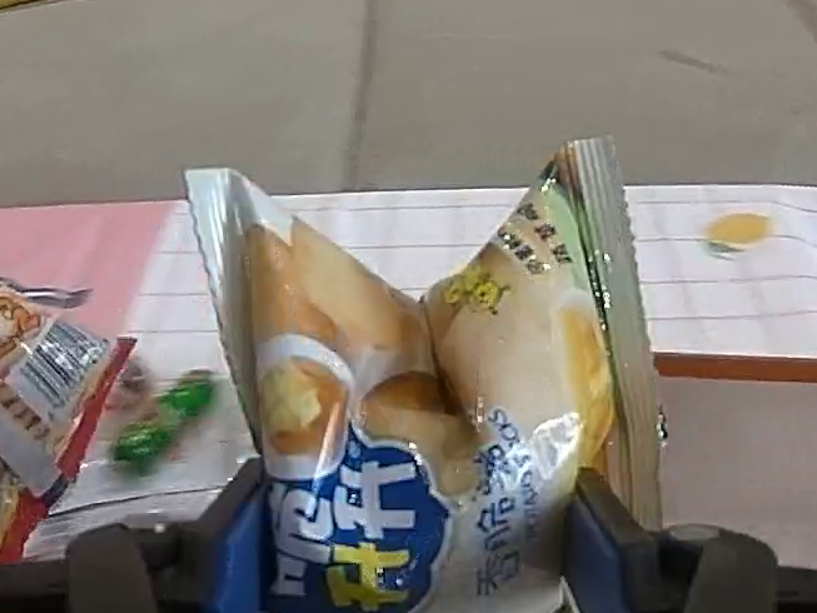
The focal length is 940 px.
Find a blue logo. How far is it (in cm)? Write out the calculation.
Position in the image: (358, 537)
Edges: (271, 533), (445, 537)
Size in the image = sqrt((445 - 271)**2 + (537 - 533)**2) = 174 px
Physical size ~ 2.2 cm
Distance = focal length * physical size / size in the image = 940 * 2.2 / 174 = 11.9 cm
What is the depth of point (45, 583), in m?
0.085
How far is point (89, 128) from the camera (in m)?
0.822
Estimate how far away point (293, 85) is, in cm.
88.2
